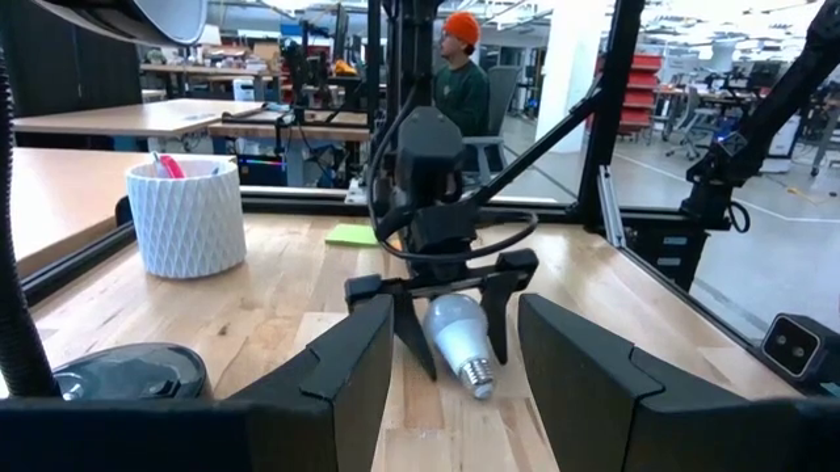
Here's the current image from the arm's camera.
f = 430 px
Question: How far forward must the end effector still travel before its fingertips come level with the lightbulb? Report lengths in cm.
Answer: 21.4 cm.

